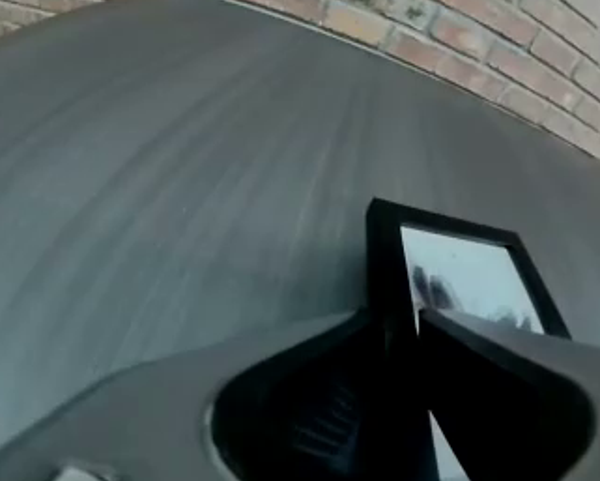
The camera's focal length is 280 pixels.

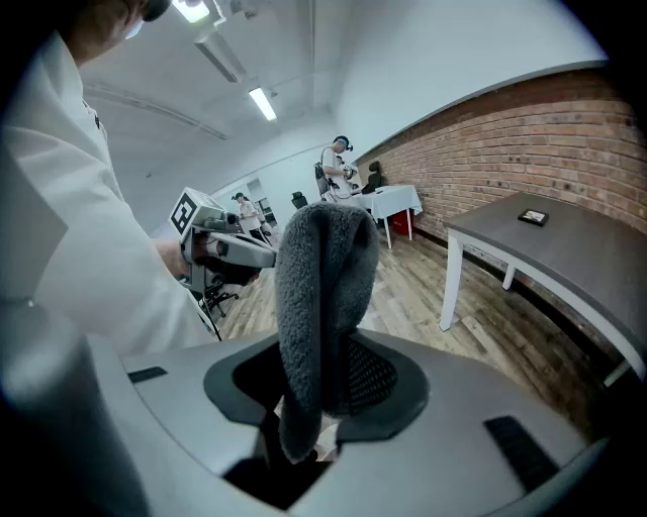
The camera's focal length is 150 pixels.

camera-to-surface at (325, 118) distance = 314.6 centimeters
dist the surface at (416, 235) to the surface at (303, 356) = 252.8 centimeters
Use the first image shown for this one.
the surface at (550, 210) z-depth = 22.4 centimeters
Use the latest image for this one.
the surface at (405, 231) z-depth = 217.3 centimeters
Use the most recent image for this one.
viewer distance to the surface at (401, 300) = 124.0 centimeters
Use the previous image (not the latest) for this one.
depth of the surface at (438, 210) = 19.0 centimeters
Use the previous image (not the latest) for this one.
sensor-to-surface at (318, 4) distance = 38.4 centimeters
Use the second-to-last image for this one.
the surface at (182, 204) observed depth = 15.5 centimeters
